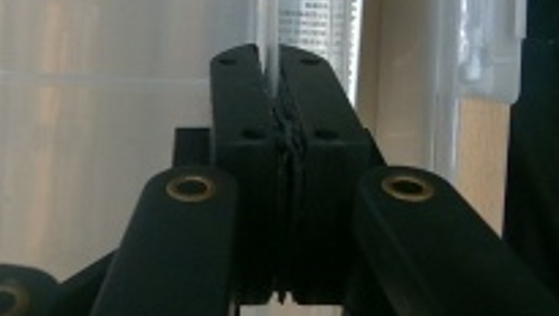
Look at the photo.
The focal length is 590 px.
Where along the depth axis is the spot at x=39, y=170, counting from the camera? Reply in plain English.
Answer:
That's 187 millimeters.
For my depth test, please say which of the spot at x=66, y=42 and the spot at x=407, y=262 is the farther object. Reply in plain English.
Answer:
Farther: the spot at x=66, y=42
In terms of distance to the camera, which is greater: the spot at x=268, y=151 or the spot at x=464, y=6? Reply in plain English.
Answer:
The spot at x=464, y=6 lies farther out.
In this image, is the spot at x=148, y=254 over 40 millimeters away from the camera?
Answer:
Yes
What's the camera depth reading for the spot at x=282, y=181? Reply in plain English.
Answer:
Roughly 87 millimeters.
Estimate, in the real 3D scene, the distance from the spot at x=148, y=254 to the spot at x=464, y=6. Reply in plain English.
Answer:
About 148 millimeters.
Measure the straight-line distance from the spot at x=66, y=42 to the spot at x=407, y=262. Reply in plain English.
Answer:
Estimated: 153 millimeters.
